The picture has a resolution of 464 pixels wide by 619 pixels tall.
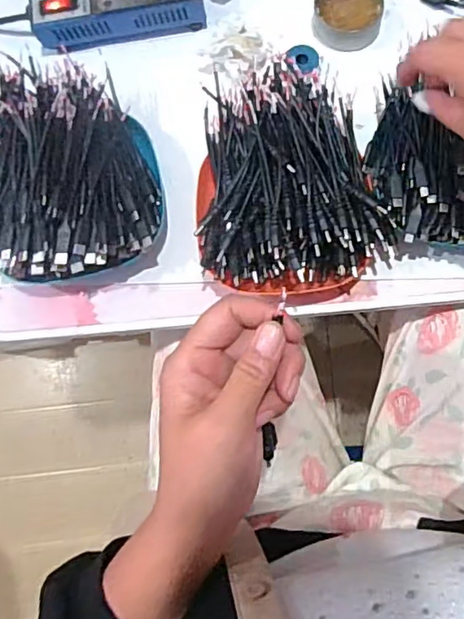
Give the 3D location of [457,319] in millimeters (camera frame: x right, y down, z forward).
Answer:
(190, 8, 449)

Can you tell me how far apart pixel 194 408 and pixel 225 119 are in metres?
0.24

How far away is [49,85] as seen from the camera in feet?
1.47

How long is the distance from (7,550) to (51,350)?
0.986 ft

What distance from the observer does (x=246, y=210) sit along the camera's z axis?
15.49 inches

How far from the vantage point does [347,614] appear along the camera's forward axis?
29.2cm

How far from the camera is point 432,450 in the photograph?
476 millimetres

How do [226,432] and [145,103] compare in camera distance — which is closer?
[226,432]

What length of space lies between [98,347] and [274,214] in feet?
2.21

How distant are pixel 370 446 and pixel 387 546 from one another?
188 mm

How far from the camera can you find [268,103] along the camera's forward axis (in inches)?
16.25

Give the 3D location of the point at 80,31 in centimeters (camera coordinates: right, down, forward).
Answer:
(-13.3, -24.8, 47.9)

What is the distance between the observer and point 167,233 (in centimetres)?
47.1

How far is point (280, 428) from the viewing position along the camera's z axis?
50.2 cm

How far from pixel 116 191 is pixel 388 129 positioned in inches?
8.57

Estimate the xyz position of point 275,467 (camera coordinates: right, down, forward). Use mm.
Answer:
(40, 129, 499)

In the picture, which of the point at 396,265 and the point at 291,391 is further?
the point at 396,265

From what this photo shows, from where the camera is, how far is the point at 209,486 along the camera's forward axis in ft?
0.95

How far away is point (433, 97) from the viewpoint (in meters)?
0.34

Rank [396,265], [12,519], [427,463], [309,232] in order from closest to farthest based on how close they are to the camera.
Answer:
[309,232]
[396,265]
[427,463]
[12,519]

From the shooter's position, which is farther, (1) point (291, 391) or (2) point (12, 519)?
(2) point (12, 519)

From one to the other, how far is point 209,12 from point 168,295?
27.4 cm

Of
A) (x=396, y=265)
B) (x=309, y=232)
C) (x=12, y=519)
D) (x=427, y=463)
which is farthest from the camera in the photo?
(x=12, y=519)
